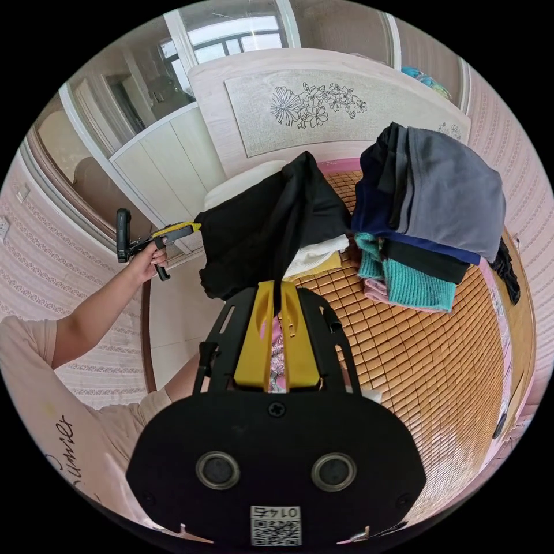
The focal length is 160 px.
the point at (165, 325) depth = 117 cm
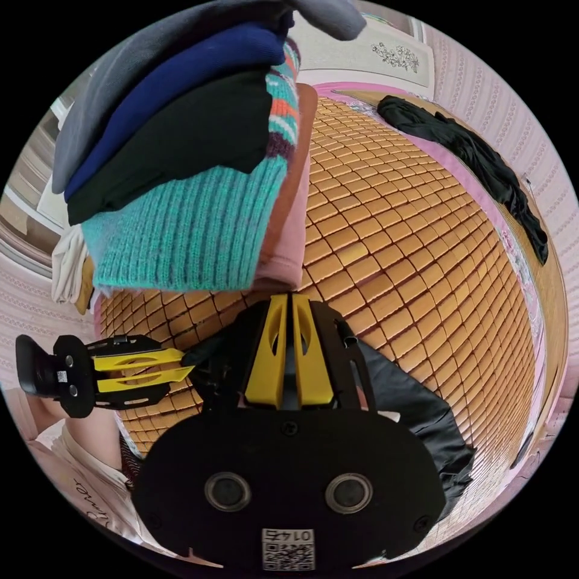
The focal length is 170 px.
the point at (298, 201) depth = 17 cm
